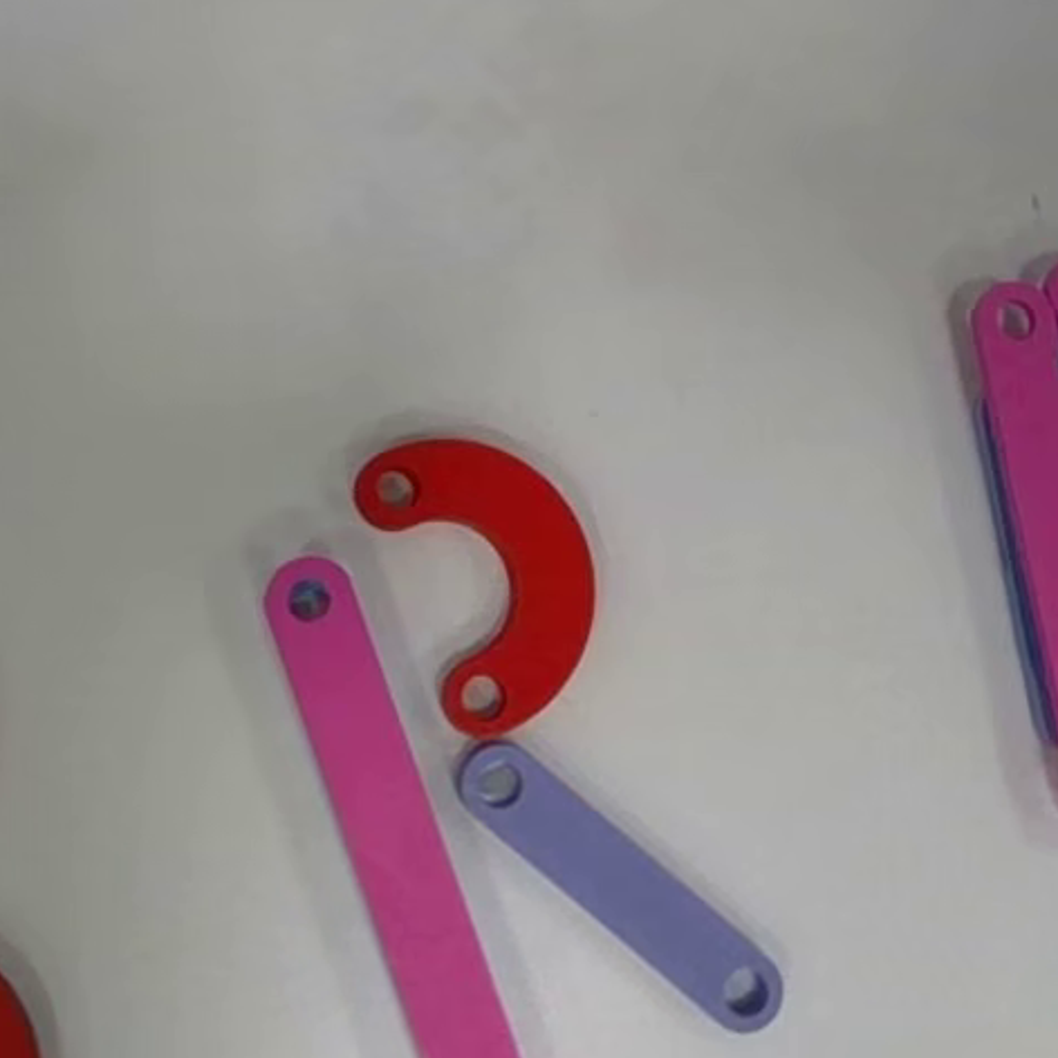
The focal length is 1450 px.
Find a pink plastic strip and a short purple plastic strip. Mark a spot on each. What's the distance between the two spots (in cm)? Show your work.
Pink plastic strip: at (393, 843), depth ≈ 31.1 cm
Short purple plastic strip: at (514, 794), depth ≈ 32.0 cm
Offset in the image plane ≈ 2.8 cm
Depth offset = 32.0 − 31.1 = 0.9 cm
Distance = √(offset in the image plane² + depth offset²) = √(2.8² + 0.9²) = 2.9 cm
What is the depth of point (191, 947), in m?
0.313
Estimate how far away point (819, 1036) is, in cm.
32.2
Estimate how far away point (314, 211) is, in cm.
34.2
